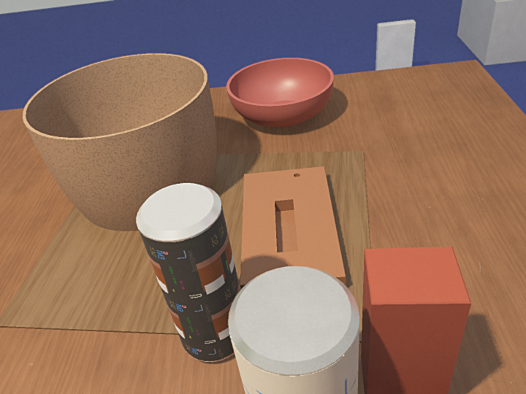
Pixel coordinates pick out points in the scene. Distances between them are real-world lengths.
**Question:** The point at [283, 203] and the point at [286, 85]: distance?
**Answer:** 25.4 cm.

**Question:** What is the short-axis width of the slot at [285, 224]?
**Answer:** 1.8 cm.

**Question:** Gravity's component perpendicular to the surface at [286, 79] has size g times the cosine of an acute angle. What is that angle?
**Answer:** 55 degrees.

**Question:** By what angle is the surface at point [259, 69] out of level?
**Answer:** 84 degrees.

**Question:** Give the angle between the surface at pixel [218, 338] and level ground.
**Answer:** 90 degrees.

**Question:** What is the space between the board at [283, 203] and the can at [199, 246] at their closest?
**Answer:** 1.3 cm.

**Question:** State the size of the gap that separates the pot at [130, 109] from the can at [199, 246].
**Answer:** 11.2 cm.

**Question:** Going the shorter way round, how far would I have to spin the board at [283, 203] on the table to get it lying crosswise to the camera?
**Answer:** 89 degrees.

